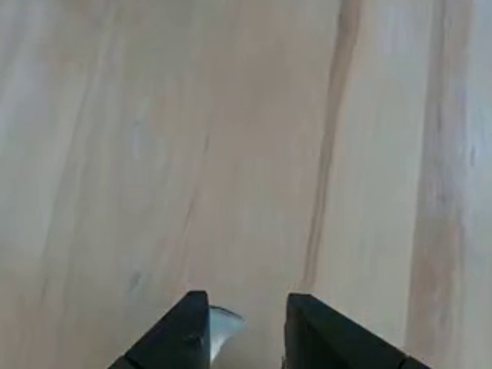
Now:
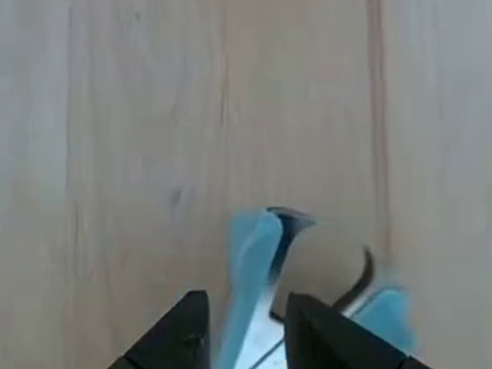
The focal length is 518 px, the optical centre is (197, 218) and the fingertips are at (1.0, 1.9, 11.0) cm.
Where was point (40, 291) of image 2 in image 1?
out of view
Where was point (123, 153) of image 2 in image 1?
[98, 233]
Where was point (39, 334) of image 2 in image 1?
out of view
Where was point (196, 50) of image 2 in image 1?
[178, 161]
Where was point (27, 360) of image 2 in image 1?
out of view
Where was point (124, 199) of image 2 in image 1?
[91, 273]
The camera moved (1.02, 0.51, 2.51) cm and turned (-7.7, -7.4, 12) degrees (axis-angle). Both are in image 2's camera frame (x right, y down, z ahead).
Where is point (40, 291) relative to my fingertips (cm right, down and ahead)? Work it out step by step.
Match in image 1: out of view, so can't triangulate
Depth ≈ 14.3 cm
Right of the camera = (x − centre x) × depth ÷ focal length = (40 − 197) × 14.3 ÷ 518 = -4.3 cm
Down from the camera = (y − centre y) × depth ÷ focal length = (291 − 218) × 14.3 ÷ 518 = 2.0 cm
From the fingertips = (right, down, depth) − fingertips = (-4.3, 2.0, 14.3) − (1.0, 1.9, 11.0) = (-5.3, 0.1, 3.3) cm
Would closing now pinch that exact spot? no
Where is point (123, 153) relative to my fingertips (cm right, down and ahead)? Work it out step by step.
Match in image 1: (98, 233)
Lens distortion: small
With the camera's turn undone = (98, 233) rotated by (7.7, 7.4, -12) degrees = (163, 177)
Parallax in x = 163 − 123 = 40 px
Pixels from centre = 163 − 197 = -34 px
Depth = (focal length × move right − pixels from centre × move ahead) ÷ parallax = (518 × 1.02 − (-34) × 2.51) ÷ 40 = (528.36 − (-85.34)) ÷ 40 = 613.7 ÷ 40 = 15.3 cm
Right of the camera = (x − centre x) × depth ÷ focal length = (123 − 197) × 15.3 ÷ 518 = -2.2 cm
Down from the camera = (y − centre y) × depth ÷ focal length = (153 − 218) × 15.3 ÷ 518 = -1.9 cm
From the fingertips = (right, down, depth) − fingertips = (-2.2, -1.9, 15.3) − (1.0, 1.9, 11.0) = (-3.2, -3.8, 4.3) cm
Would closing now pinch that exact spot? no
